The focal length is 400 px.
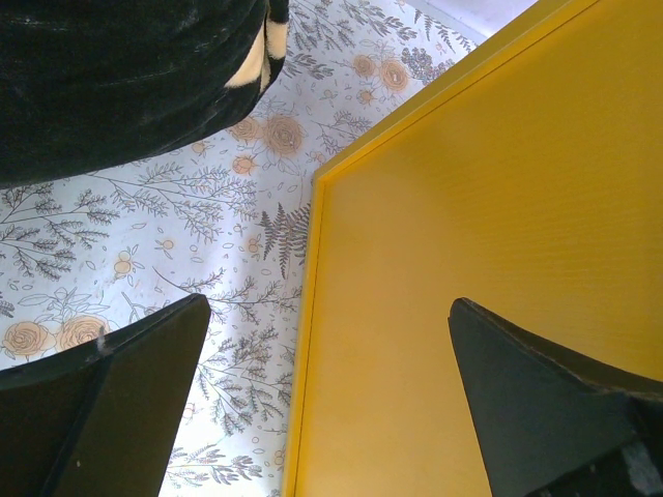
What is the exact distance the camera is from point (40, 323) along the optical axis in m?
0.320

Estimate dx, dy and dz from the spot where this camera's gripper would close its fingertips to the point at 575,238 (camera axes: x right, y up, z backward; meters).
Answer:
(0.095, 0.025, -0.002)

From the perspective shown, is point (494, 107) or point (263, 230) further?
point (263, 230)

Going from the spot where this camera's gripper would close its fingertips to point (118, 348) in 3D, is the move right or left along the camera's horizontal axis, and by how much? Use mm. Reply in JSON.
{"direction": "left", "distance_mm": 46}

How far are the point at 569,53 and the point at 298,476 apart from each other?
1.258 feet

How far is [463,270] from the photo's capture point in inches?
8.17

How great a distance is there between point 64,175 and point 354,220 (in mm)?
212

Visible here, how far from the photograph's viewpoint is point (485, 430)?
0.116 meters

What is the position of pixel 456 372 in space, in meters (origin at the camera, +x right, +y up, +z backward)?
(0.062, -0.059, -0.202)

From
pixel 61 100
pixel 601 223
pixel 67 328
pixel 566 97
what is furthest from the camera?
pixel 67 328

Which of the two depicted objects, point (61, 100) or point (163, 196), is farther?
point (163, 196)

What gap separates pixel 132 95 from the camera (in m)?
0.222

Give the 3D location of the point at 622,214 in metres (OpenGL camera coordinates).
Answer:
(0.099, 0.014, -0.136)

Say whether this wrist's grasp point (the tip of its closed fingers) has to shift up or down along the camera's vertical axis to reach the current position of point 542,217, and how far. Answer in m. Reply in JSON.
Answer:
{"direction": "up", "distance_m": 0.034}

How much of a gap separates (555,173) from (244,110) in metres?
0.271

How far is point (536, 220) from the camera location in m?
0.169

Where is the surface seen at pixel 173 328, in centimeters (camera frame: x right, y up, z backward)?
(-4.8, -2.2, -11.9)

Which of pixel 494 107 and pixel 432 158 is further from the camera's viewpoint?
pixel 432 158

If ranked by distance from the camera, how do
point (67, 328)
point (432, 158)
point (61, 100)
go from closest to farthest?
1. point (61, 100)
2. point (432, 158)
3. point (67, 328)

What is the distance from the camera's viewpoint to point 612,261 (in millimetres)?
137

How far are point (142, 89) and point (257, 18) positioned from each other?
103mm

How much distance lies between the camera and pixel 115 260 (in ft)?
1.135

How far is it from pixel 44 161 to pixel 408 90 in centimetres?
40.2

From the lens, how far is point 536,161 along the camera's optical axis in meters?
0.174

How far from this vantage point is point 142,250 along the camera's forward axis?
0.356 m

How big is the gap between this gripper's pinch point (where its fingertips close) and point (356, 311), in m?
0.169

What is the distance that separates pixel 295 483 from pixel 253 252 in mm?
224
